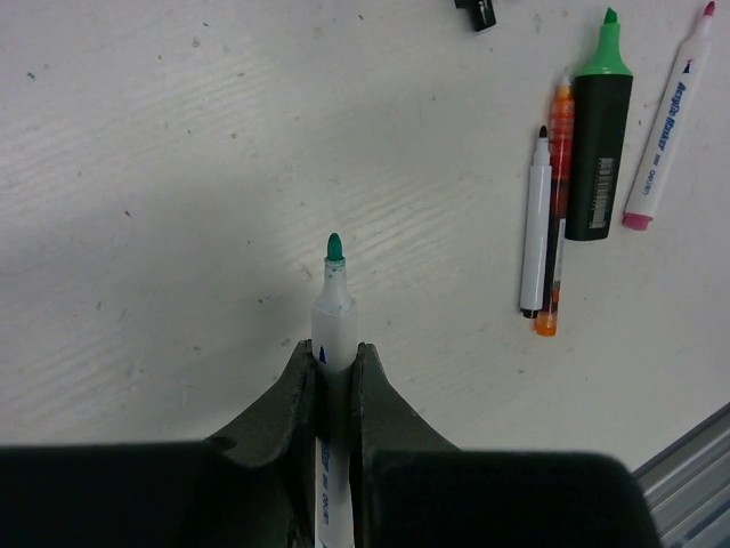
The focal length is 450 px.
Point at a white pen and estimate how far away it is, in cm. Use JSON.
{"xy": [541, 171], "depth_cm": 19.9}
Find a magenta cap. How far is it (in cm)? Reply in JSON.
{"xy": [634, 222], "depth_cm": 22.4}
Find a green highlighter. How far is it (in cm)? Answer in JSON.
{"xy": [601, 88], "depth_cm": 19.0}
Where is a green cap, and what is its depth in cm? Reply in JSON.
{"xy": [607, 62], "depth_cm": 19.0}
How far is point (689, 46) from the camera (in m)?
0.215
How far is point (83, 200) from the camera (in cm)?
14.4
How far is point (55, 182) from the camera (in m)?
0.140
